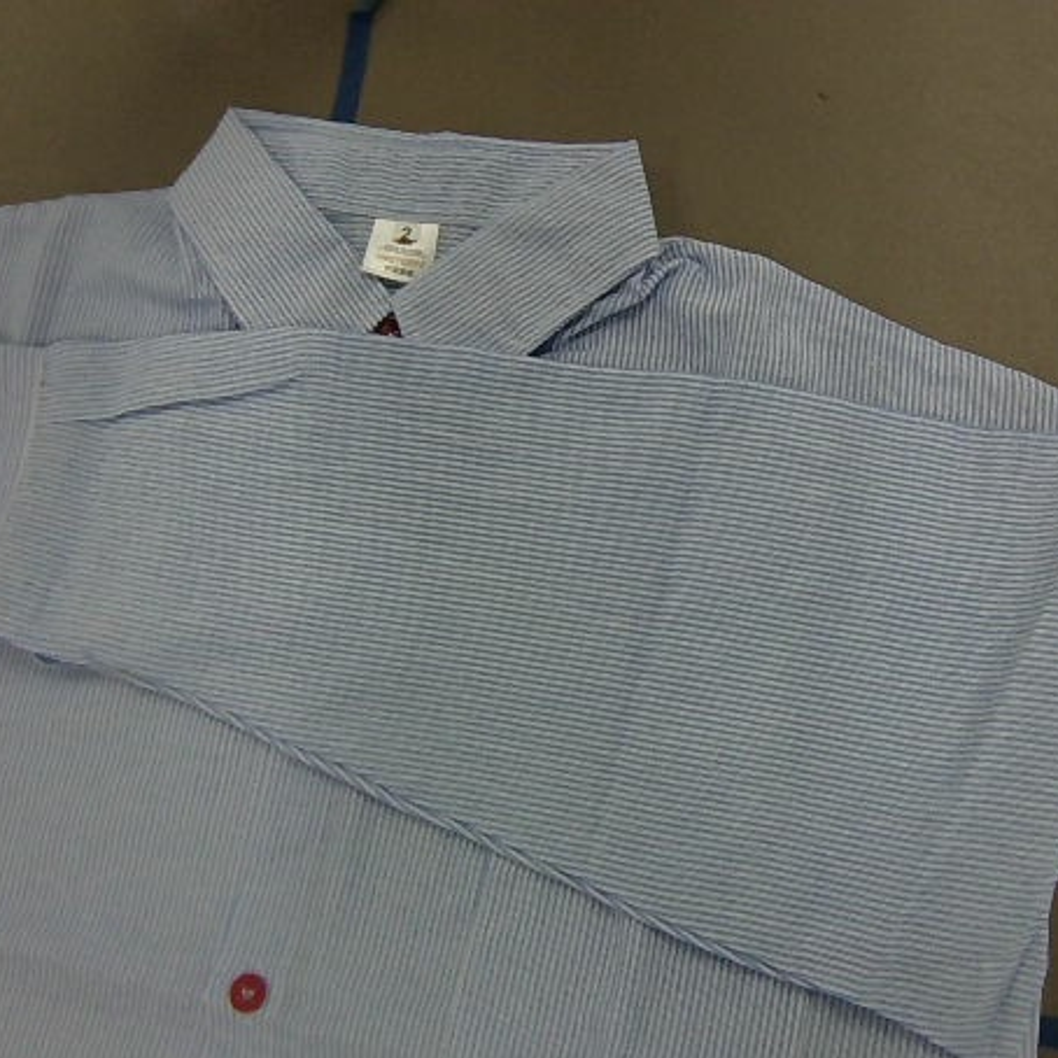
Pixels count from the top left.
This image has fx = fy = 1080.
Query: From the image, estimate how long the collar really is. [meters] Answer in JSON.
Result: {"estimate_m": 0.186}
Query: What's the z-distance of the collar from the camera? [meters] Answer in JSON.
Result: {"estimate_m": 0.398}
